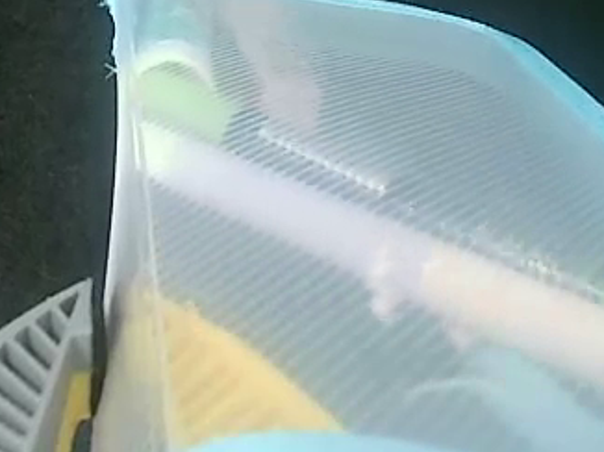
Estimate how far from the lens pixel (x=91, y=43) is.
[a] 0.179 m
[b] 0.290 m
[b]
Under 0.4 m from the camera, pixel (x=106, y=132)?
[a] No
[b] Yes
[b]
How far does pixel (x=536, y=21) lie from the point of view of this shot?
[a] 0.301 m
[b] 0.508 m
[a]
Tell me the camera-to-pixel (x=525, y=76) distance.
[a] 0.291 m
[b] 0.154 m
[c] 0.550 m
[a]
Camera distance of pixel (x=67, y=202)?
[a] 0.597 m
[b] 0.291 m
[b]
